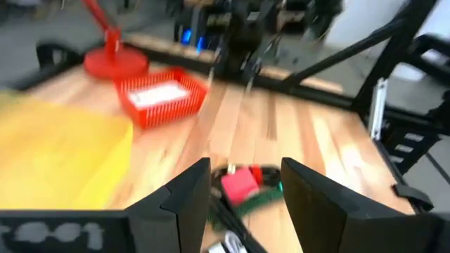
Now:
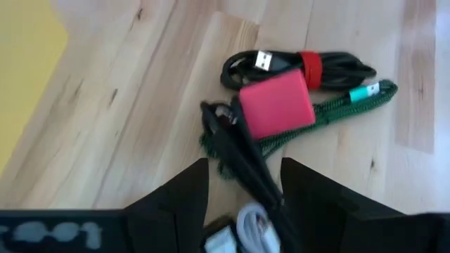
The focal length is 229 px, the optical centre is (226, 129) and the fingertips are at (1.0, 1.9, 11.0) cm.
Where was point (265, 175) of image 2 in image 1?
[239, 219]
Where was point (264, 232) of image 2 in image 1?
[240, 248]
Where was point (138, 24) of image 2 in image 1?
[165, 158]
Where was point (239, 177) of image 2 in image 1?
[224, 223]
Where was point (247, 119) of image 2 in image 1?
[225, 191]
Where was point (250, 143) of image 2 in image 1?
[229, 204]
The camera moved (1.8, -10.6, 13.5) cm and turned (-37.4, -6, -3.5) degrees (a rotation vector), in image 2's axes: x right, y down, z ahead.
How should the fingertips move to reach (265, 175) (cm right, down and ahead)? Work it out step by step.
Same point in image 1: (239, 219)
Lens distortion: small
Without the rotation = (239, 219) rotated by (37.4, 6, 3.5) degrees = (263, 65)
Shift in y = 65 - 175 = -110 px
Pixels from centre = 65 - 129 = -64 px
Depth = (focal length * move down - pixels from centre * move ahead) / shift = (229 * (-10.6) - (-64) * 13.5) / (-110) = (-2427.4 - (-864)) / (-110) = -1563.4 / (-110) = 14.2 cm
Right of the camera = (x - centre x) * depth / focal length = (265 - 226) * 14.2 / 229 = 2.4 cm
Down from the camera = (y - centre y) * depth / focal length = (175 - 129) * 14.2 / 229 = 2.9 cm
From the fingertips = (right, down, depth) - fingertips = (2.4, 2.9, 14.2) - (1.0, 1.9, 11.0) = (1.4, 1.0, 3.2) cm
Between the fingers? no
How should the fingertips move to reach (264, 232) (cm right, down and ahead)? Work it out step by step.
Same point in image 1: (240, 248)
Lens distortion: small
Without the rotation = (240, 248) rotated by (37.4, 6, 3.5) degrees = (260, 90)
Shift in y = 90 - 232 = -142 px
Pixels from centre = 90 - 129 = -39 px
Depth = (focal length * move down - pixels from centre * move ahead) / shift = (229 * (-10.6) - (-39) * 13.5) / (-142) = (-2427.4 - (-526.5)) / (-142) = -1900.9 / (-142) = 13.4 cm
Right of the camera = (x - centre x) * depth / focal length = (264 - 226) * 13.4 / 229 = 2.2 cm
Down from the camera = (y - centre y) * depth / focal length = (232 - 129) * 13.4 / 229 = 6.0 cm
From the fingertips = (right, down, depth) - fingertips = (2.2, 6.0, 13.4) - (1.0, 1.9, 11.0) = (1.2, 4.1, 2.4) cm
Between the fingers? no
